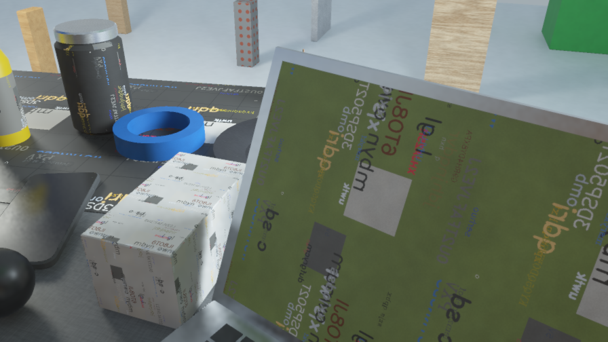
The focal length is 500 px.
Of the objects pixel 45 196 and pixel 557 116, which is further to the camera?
pixel 45 196

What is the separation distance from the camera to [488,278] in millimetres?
268

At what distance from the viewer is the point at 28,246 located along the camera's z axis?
43.3 cm

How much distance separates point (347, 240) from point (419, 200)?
0.055 meters

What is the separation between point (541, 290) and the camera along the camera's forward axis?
254 mm

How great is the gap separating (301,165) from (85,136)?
1.366 ft

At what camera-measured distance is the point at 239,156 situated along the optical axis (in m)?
0.582

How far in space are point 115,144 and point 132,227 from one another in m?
0.282

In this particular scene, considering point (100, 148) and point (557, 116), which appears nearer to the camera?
point (557, 116)

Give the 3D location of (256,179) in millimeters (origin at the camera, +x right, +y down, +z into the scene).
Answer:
(-34, 6, 354)

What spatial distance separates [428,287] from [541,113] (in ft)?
0.370

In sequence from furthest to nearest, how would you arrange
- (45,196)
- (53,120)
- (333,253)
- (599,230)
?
(53,120), (45,196), (333,253), (599,230)

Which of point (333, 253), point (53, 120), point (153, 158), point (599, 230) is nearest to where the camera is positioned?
point (599, 230)

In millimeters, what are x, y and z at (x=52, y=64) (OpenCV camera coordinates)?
(-1216, -514, 2408)

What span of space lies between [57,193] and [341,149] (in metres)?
0.336

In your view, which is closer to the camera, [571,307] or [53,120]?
[571,307]

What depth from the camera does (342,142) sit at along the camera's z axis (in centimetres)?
31.7

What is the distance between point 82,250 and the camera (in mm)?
445

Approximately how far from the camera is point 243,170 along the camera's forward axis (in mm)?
428

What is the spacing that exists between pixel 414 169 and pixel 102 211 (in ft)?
1.107

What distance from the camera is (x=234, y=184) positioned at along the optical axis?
410 mm

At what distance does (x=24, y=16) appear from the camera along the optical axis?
7.296 ft

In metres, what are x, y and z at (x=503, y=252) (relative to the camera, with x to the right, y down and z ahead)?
(0.106, 0.043, 0.264)
